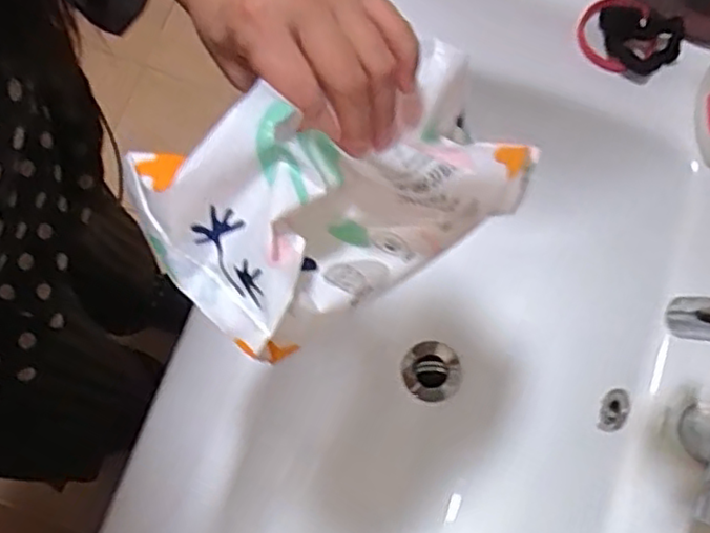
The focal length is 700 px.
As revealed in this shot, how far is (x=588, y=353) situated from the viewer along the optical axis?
2.176 feet

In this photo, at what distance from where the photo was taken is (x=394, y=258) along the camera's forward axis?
13.07 inches

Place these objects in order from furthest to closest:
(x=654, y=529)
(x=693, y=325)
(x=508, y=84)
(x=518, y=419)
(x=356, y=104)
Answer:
(x=518, y=419) > (x=508, y=84) > (x=654, y=529) > (x=693, y=325) > (x=356, y=104)

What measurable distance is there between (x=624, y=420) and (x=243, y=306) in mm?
400

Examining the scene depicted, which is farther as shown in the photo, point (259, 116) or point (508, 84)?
point (508, 84)

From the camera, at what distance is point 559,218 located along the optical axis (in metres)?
0.658

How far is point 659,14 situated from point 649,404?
1.083 feet

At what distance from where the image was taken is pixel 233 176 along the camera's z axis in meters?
0.282

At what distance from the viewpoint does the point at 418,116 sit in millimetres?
372

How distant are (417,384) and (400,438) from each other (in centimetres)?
5.8

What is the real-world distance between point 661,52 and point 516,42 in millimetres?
123

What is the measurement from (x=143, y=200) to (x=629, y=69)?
47.5 centimetres

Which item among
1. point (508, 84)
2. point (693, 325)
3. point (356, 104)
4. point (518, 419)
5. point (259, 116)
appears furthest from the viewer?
point (518, 419)

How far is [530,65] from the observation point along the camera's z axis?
609 millimetres

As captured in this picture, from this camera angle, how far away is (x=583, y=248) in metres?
0.655

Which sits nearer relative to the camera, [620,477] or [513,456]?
[620,477]

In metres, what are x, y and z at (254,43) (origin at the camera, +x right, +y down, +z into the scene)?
(-0.044, -0.098, 0.306)

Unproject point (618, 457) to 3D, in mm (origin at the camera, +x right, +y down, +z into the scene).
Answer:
(211, 154, 559)

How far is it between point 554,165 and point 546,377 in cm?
20.4

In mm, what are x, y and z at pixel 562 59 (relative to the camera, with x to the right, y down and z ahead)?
(182, -182, 611)

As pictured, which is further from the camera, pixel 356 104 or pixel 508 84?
pixel 508 84

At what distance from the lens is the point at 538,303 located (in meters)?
0.684

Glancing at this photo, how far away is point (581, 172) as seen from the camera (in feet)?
2.075
